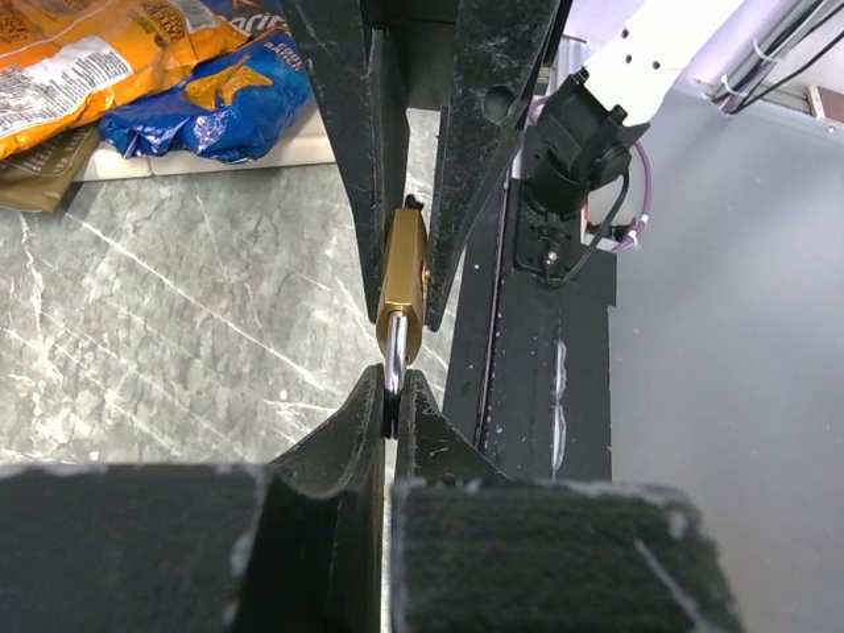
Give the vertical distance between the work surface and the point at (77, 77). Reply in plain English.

It's 7.9 centimetres up.

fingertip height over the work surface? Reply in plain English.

The tips are 28.4 centimetres up.

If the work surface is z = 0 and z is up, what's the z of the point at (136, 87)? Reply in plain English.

It's 7.0 centimetres up.

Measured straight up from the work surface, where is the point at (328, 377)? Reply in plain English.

Its height is 0.0 centimetres.

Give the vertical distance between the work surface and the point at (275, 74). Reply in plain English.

Its height is 8.7 centimetres.

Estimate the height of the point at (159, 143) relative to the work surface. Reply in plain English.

It's 8.1 centimetres up.

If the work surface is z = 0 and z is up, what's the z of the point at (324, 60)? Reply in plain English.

It's 34.0 centimetres up.

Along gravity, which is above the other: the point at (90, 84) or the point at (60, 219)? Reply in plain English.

The point at (90, 84) is higher.

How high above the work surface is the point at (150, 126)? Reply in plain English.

It's 8.6 centimetres up.

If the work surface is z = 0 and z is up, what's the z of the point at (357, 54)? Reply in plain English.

Its height is 34.4 centimetres.

